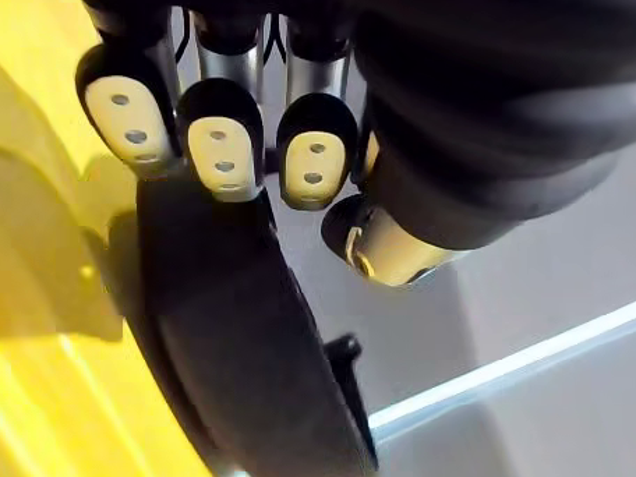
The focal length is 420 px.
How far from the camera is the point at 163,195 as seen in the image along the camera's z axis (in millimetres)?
131

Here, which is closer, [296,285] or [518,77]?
[518,77]

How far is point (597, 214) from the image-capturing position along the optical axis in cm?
78.5

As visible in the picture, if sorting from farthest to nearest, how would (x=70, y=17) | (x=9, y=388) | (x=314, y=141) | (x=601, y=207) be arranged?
(x=601, y=207), (x=70, y=17), (x=314, y=141), (x=9, y=388)

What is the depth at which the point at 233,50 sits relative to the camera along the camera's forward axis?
107mm

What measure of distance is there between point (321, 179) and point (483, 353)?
2.585ft

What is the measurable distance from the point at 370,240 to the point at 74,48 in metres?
0.122

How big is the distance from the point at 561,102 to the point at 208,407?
114 mm

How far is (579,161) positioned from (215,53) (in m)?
0.088

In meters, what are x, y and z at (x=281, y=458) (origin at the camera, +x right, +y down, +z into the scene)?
(-0.011, 0.065, 0.129)

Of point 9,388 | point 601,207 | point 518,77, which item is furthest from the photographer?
point 601,207

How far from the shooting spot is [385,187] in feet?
0.288

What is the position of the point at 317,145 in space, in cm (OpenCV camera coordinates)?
(0.0, -2.3, 10.5)

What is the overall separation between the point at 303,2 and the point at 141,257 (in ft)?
0.284

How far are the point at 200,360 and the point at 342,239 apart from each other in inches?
2.05

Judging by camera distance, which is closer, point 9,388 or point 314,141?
point 9,388

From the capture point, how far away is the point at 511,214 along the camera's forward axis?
0.070m

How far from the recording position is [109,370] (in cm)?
10.1

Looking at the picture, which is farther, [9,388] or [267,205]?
[267,205]

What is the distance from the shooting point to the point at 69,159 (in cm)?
11.9

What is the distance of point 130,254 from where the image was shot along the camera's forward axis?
0.421 ft

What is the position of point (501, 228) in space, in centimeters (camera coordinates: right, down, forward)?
(3.4, -0.2, 7.6)

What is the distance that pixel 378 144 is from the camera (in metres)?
0.081
